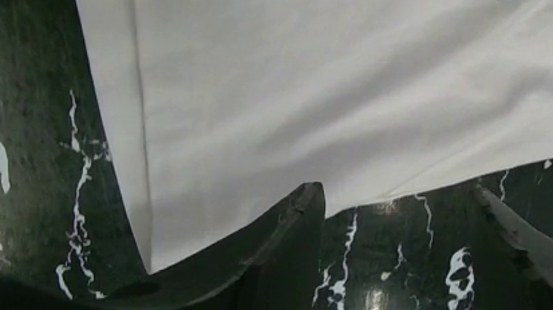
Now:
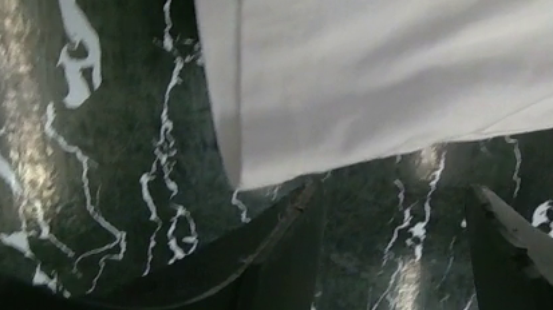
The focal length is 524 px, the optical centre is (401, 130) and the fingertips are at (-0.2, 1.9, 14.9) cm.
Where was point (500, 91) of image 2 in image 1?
[401, 157]
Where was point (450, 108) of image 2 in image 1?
[354, 177]
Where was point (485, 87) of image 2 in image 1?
[386, 155]
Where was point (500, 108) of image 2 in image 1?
[403, 172]
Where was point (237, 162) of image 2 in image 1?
[148, 247]
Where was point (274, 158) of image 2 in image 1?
[185, 239]
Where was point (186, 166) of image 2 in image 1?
[101, 254]
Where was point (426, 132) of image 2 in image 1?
[333, 201]
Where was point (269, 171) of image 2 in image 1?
[181, 251]
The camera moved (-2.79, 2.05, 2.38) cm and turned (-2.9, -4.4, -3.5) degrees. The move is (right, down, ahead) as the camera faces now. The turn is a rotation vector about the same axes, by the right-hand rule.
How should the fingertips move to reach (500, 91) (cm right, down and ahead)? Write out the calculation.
In image 1: (401, 157)
Lens distortion: small
Without the rotation = (401, 157) rotated by (2.9, 4.4, 3.5) degrees = (440, 132)
Parallax in x = 440 - 500 = -60 px
Pixels from centre = 440 - 401 = 39 px
Depth = (focal length * move right - pixels from centre * move ahead) / parallax = (524 * (-2.79) - 39 * 2.38) / (-60) = (-1461.96 - 92.82) / (-60) = -1554.78 / (-60) = 25.9 cm
Right of the camera = (x - centre x) * depth / focal length = (500 - 401) * 25.9 / 524 = 4.9 cm
Down from the camera = (y - centre y) * depth / focal length = (91 - 130) * 25.9 / 524 = -1.9 cm
Offset = (right, down, depth) - fingertips = (4.9, -1.9, 25.9) - (-0.2, 1.9, 14.9) = (5.1, -3.8, 11.0) cm
Between the fingers? no
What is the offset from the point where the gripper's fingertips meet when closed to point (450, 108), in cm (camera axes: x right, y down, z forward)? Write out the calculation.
In image 1: (354, 177)
Lens distortion: small
Without the rotation = (354, 177) rotated by (2.9, 4.4, 3.5) degrees = (392, 149)
Parallax in x = 392 - 450 = -58 px
Pixels from centre = 392 - 401 = -9 px
Depth = (focal length * move right - pixels from centre * move ahead) / parallax = (524 * (-2.79) - (-9) * 2.38) / (-58) = (-1461.96 - (-21.42)) / (-58) = -1440.54 / (-58) = 24.8 cm
Right of the camera = (x - centre x) * depth / focal length = (450 - 401) * 24.8 / 524 = 2.3 cm
Down from the camera = (y - centre y) * depth / focal length = (108 - 130) * 24.8 / 524 = -1.0 cm
Offset = (right, down, depth) - fingertips = (2.3, -1.0, 24.8) - (-0.2, 1.9, 14.9) = (2.5, -2.9, 9.9) cm
Between the fingers? no
